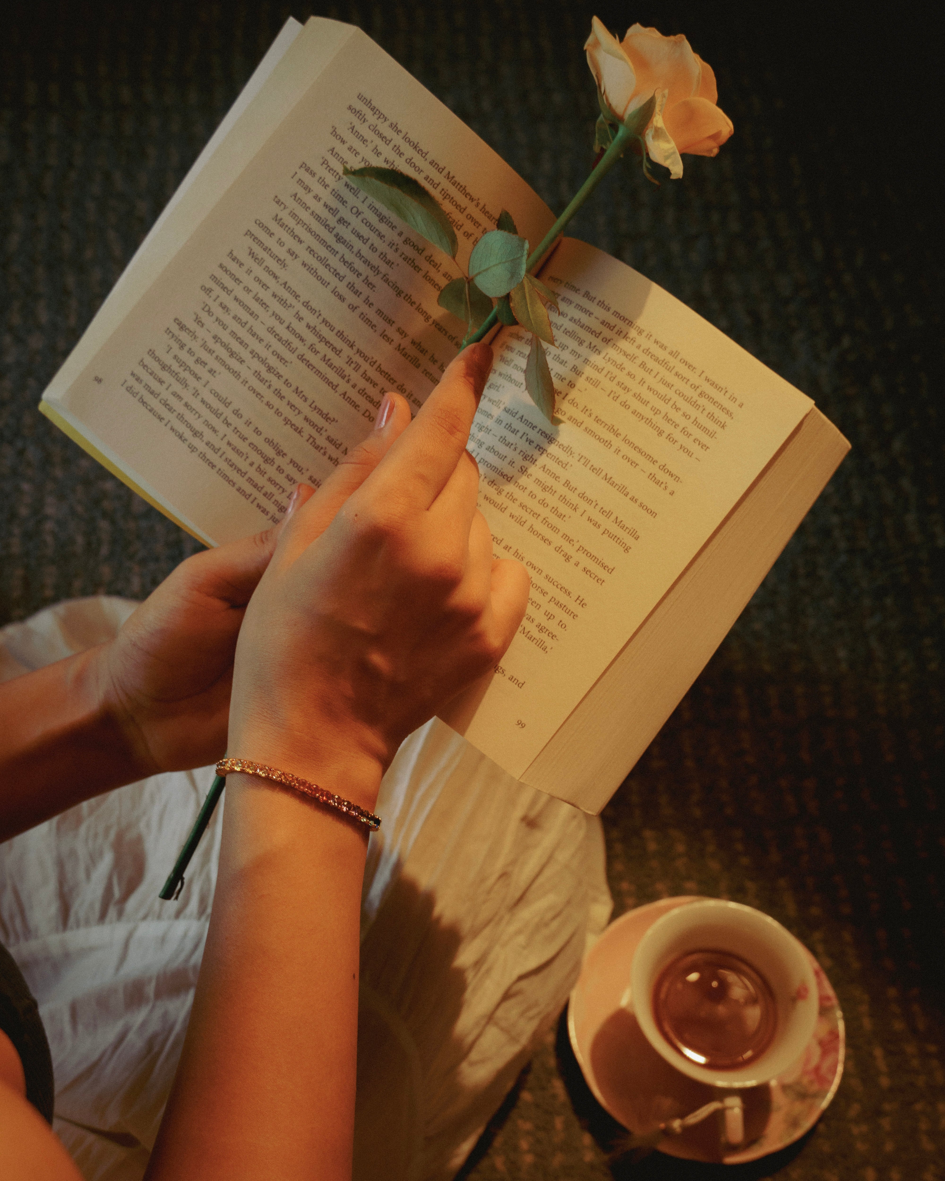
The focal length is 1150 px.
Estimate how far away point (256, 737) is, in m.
0.384
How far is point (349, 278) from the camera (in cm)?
44.0
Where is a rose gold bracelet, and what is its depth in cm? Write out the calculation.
Position in the image: (301, 788)
Edges: (221, 758), (379, 820)
Apparent size = √((379 - 221)² + (820 - 758)²) = 170 px
Actual size ≈ 5.7 cm
Distance = focal length · actual size / apparent size = 1150 · 5.7 / 170 = 38.6 cm
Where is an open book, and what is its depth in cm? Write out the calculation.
Position in the image: (365, 319)
Edges: (176, 195), (737, 614)
Apparent size = √((737 - 176)² + (614 - 195)²) = 700 px
Actual size ≈ 26.8 cm
Distance = focal length · actual size / apparent size = 1150 · 26.8 / 700 = 44.0 cm
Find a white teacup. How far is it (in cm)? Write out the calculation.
Position in the image: (748, 948)
Edges: (656, 922), (805, 1045)
Apparent size = √((805 - 656)² + (1045 - 922)²) = 193 px
Actual size ≈ 9.2 cm
Distance = focal length · actual size / apparent size = 1150 · 9.2 / 193 = 54.8 cm
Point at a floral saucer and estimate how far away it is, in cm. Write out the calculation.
Position in the image: (670, 1089)
Edges: (571, 1002), (814, 1122)
Apparent size = √((814 - 571)² + (1122 - 1002)²) = 271 px
Actual size ≈ 14.0 cm
Distance = focal length · actual size / apparent size = 1150 · 14.0 / 271 = 59.4 cm
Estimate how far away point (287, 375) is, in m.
0.451
